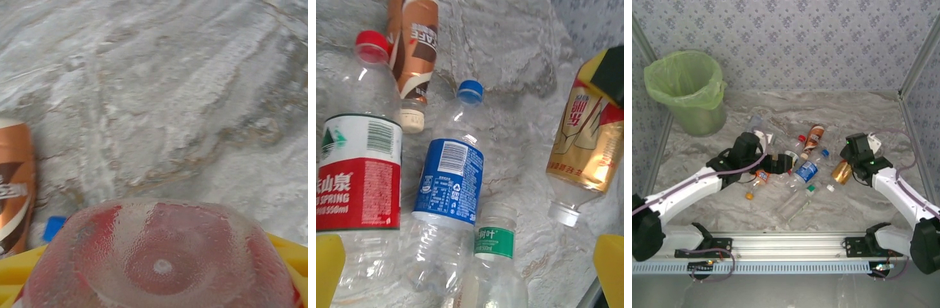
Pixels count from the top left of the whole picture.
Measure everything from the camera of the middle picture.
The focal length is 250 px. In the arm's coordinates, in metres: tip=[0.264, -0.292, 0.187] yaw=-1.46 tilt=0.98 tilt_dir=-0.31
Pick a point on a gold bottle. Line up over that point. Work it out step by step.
Gold bottle: at (587, 141)
Going straight down, the gripper lands at: (385, 256)
Gap right in the picture ≈ 0.169 m
Gap up in the picture ≈ 0.109 m
Picture right, in the arm's axes = (cos(yaw), sin(yaw)) = (cos(-1.46), sin(-1.46)) = (0.111, -0.994)
Picture up, in the arm's axes = (-sin(yaw), cos(yaw)) = (0.994, 0.111)
Move = gap right × picture right + gap up × picture up = 0.169 × (0.111, -0.994) + 0.109 × (0.994, 0.111) = (0.127, -0.156) m
Goal = tip + move = (0.264, -0.292) + (0.127, -0.156) = (0.391, -0.448) m
Distance to move = √(0.127² + (-0.156)²) = 0.201 m
Lined up before the move (within 0.02 m)? 0.201 ≥ 0.02, so no
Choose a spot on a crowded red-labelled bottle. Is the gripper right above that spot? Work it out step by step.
Crowded red-labelled bottle: at (359, 173)
Going straight down, the gripper lands at: (385, 256)
Gap right in the picture ≈ -0.029 m
Gap up in the picture ≈ 0.058 m
Picture right, in the arm's axes = (cos(yaw), sin(yaw)) = (cos(-1.46), sin(-1.46)) = (0.111, -0.994)
Picture up, in the arm's axes = (-sin(yaw), cos(yaw)) = (0.994, 0.111)
Move = gap right × picture right + gap up × picture up = -0.029 × (0.111, -0.994) + 0.058 × (0.994, 0.111) = (0.054, 0.035) m
Goal = tip + move = (0.264, -0.292) + (0.054, 0.035) = (0.318, -0.257) m
Distance to move = √(0.054² + 0.035²) = 0.064 m
Lined up (within 0.02 m)? 0.064 ≥ 0.02, so no
